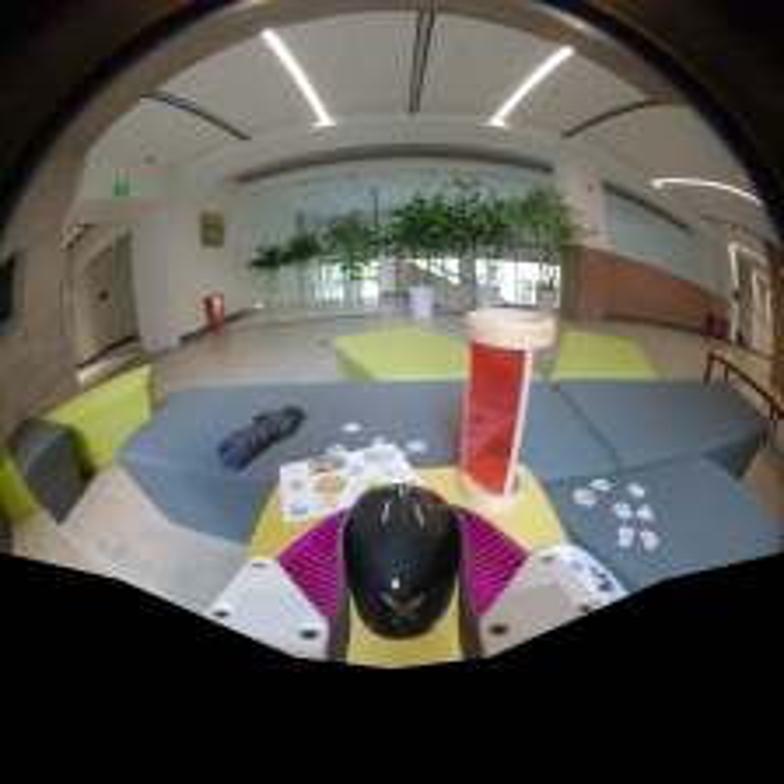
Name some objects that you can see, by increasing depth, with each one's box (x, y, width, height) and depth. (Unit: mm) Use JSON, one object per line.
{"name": "wooden table", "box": [245, 466, 325, 202], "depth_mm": 356}
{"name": "small sticker", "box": [612, 504, 22, 18], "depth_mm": 371}
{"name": "folded blue umbrella", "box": [217, 406, 87, 66], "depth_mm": 554}
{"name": "yellow-green ottoman", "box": [550, 329, 104, 53], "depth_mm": 1135}
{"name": "yellow-green ottoman", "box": [332, 326, 137, 56], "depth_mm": 1186}
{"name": "framed wall picture", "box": [200, 214, 24, 34], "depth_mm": 4138}
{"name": "red fire extinguisher box", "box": [203, 294, 25, 35], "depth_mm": 4518}
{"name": "green potted plant", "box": [326, 210, 52, 91], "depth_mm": 5546}
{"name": "green potted plant", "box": [287, 234, 35, 70], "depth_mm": 5595}
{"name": "green potted plant", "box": [248, 242, 42, 66], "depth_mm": 5655}

